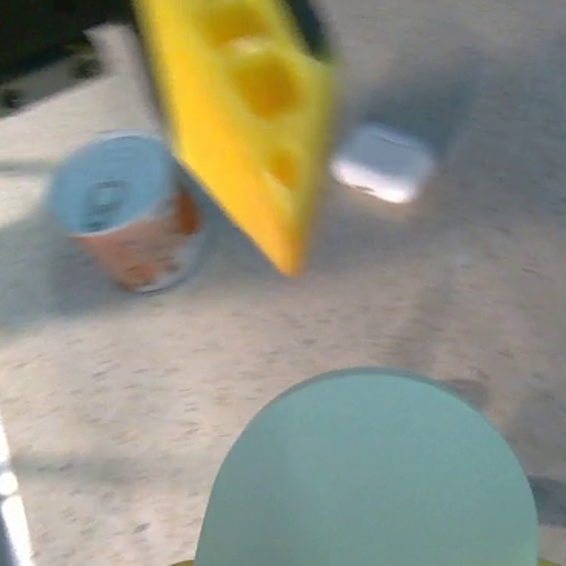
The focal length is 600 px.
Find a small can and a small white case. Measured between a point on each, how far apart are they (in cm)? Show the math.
Small can: at (123, 200), depth ≈ 32.8 cm
Small white case: at (386, 163), depth ≈ 35.5 cm
Offset in the image plane ≈ 14.9 cm
Depth offset = 35.5 − 32.8 = 2.7 cm
Straight-line distance = √(offset in the image plane² + depth offset²) = √(14.9² + 2.7²) = 15.1 cm
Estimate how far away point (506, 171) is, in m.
0.358
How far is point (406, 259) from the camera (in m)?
0.347
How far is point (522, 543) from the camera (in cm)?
6.8
